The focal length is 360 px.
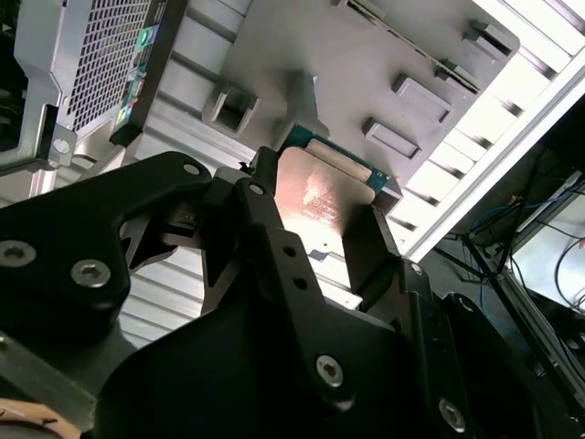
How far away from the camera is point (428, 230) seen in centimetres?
42.9

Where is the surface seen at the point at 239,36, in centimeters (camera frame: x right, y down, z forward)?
(-4.5, -15.7, 31.1)

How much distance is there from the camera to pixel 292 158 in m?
0.138

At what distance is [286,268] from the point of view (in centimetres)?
8.0

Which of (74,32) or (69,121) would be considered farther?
(69,121)

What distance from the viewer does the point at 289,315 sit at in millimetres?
68

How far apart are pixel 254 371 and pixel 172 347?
0.015 m

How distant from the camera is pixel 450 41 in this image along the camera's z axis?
0.309 meters

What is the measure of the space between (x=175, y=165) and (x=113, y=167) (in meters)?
0.235

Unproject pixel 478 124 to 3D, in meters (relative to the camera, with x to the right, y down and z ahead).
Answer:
(0.185, -0.092, 0.356)

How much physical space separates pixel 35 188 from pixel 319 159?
179 millimetres

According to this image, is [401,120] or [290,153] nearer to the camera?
[290,153]

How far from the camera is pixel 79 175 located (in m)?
0.260

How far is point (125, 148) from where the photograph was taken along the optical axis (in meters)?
0.316

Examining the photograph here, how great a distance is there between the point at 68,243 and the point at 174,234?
39 millimetres

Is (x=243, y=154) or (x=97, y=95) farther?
(x=243, y=154)

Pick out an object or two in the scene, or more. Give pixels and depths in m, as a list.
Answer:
- cpu (319, 191): 0.145 m

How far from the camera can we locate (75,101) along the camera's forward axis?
0.214 m
